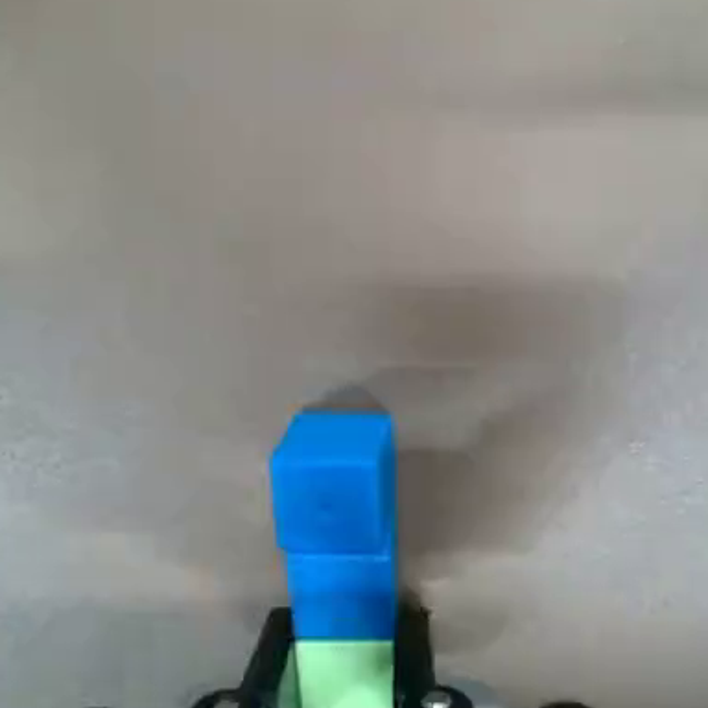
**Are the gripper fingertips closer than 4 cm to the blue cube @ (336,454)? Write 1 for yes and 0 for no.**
0

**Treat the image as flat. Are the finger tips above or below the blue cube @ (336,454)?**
below

